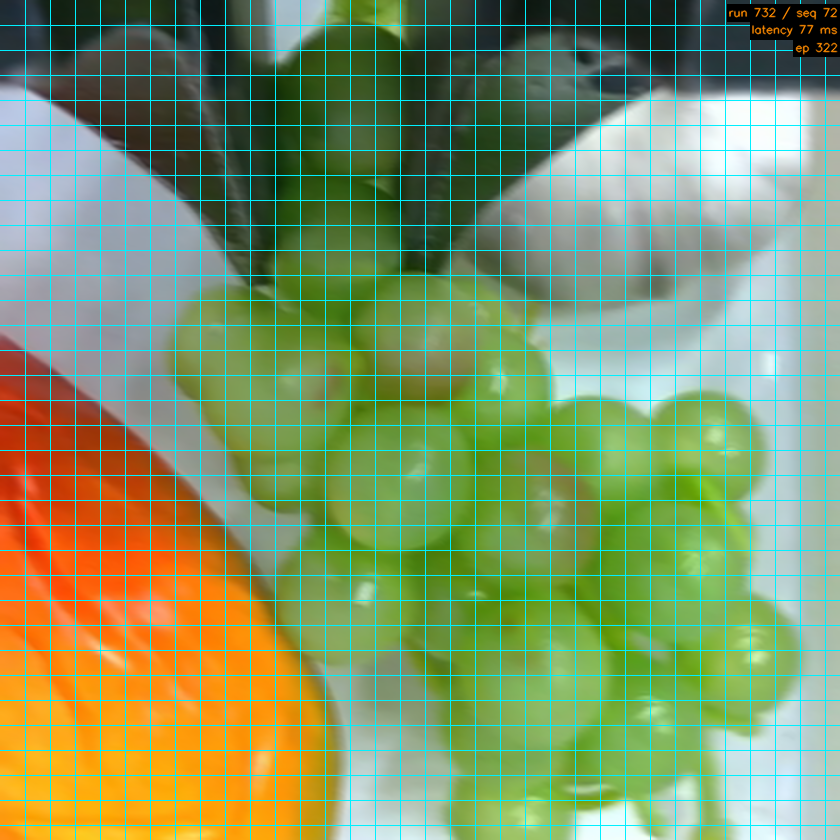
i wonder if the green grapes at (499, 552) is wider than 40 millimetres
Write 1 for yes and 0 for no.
0

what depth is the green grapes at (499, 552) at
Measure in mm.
The picture puts the green grapes at (499, 552) at a depth of 127 millimetres.

